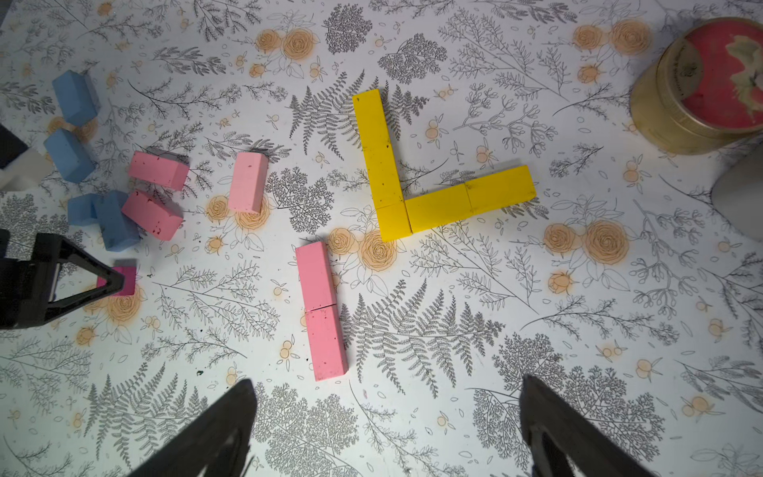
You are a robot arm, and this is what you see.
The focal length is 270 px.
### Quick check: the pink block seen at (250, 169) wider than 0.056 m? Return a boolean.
False

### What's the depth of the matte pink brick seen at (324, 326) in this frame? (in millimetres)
260 mm

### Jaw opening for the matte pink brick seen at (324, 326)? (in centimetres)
3.3 cm

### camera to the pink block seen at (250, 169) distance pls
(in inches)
11.5 in

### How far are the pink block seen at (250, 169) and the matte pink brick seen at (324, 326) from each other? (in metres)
0.177 m

